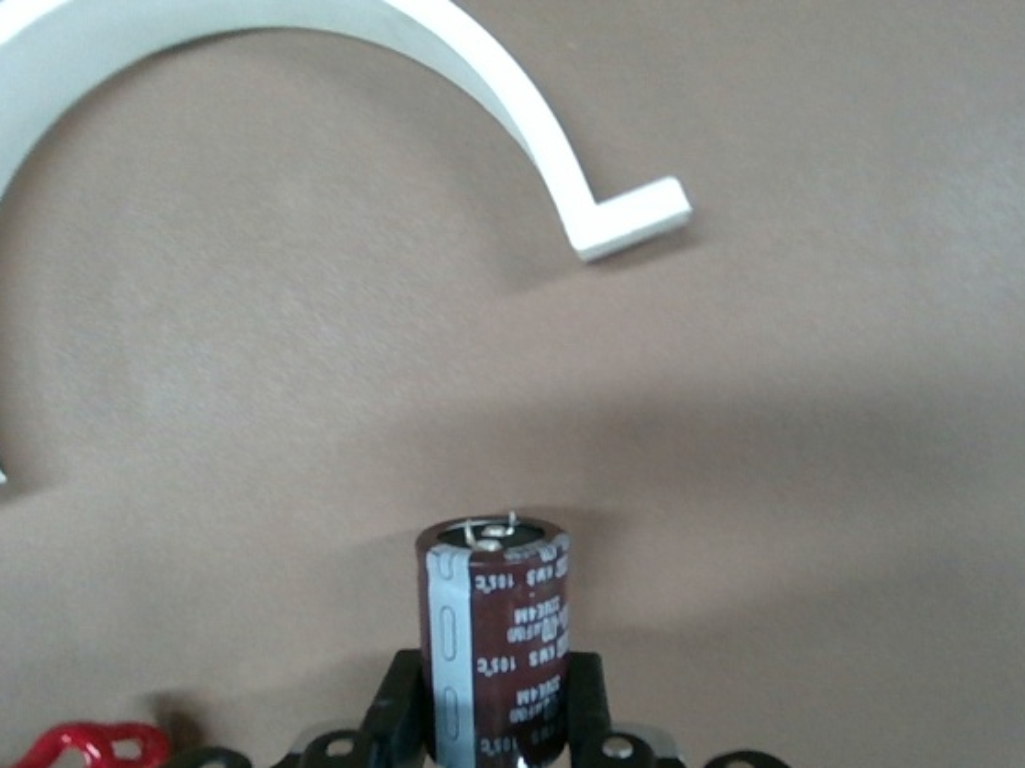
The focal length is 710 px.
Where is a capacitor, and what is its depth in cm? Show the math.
Location: (495, 616)
Edge pixels: (421, 646), (568, 646)
Size in the image = 568 - 421 = 147 px
Real size: about 2.8 cm
Distance from the camera = focal length * real size / size in the image = 710 * 2.8 / 147 = 13.5 cm
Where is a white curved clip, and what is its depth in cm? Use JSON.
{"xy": [2, 105], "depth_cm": 15.3}
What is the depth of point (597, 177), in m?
0.169
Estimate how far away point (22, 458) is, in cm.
17.2
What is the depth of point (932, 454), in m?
0.174
